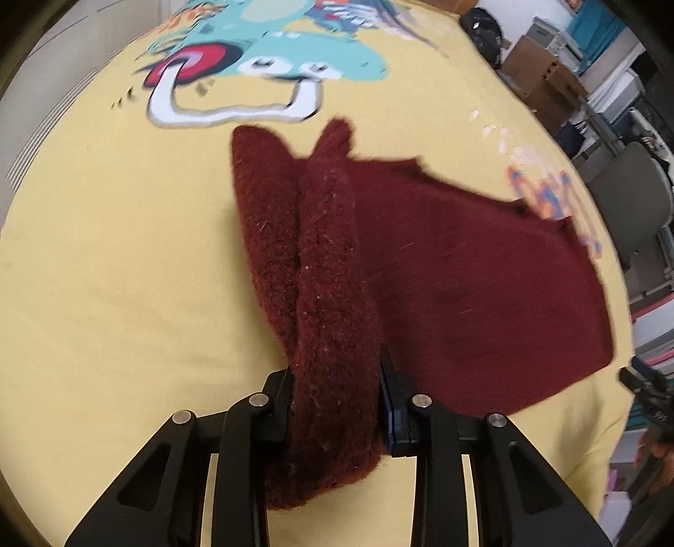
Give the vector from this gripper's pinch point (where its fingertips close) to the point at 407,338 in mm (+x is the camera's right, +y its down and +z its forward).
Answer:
(45, 1, 34)

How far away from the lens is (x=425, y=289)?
0.18 metres

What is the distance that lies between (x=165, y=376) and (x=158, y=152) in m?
0.23

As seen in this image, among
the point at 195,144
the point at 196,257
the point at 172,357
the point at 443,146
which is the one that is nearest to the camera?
the point at 172,357

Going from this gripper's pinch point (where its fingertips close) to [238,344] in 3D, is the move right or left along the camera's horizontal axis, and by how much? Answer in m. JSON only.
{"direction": "left", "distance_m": 0.070}

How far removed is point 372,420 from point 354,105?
13.70 inches

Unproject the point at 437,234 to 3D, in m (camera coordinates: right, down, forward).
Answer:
(0.080, -0.041, 0.199)

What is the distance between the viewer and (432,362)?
0.538 ft

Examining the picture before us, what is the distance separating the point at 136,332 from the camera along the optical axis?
154mm

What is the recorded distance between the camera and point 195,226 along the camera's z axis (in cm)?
19.0

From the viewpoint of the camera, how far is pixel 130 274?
0.17m

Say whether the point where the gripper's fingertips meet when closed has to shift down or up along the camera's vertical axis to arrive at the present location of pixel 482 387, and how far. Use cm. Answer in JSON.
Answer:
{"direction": "down", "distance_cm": 4.6}

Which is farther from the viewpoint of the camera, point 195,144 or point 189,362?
point 195,144

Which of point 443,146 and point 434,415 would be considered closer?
point 434,415

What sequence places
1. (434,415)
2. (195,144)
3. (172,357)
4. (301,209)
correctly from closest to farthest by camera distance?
(434,415), (301,209), (172,357), (195,144)

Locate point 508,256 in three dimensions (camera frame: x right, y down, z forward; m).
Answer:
(0.167, -0.027, 0.216)

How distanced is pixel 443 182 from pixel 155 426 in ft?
1.13

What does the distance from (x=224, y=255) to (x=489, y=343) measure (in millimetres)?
222

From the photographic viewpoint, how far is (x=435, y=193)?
22.1cm

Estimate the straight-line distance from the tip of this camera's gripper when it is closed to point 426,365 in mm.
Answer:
70

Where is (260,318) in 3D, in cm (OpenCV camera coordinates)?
(-5.6, 2.5, 18.0)

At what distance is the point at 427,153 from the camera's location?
277 millimetres

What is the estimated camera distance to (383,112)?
0.29 metres

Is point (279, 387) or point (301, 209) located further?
point (301, 209)

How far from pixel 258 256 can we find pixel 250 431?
0.268ft

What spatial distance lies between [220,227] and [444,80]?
577 mm

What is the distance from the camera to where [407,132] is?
0.28 meters
